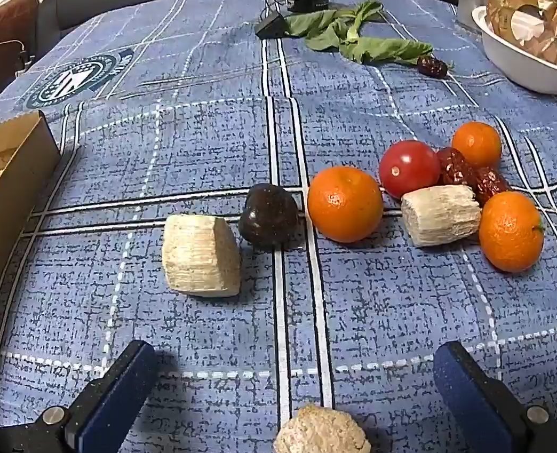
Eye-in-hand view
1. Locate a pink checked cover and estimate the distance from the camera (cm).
not in view
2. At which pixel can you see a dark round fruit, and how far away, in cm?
(x=268, y=216), 13 cm
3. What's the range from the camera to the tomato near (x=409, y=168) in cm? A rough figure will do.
14
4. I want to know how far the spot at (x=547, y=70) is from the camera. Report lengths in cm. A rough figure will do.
20
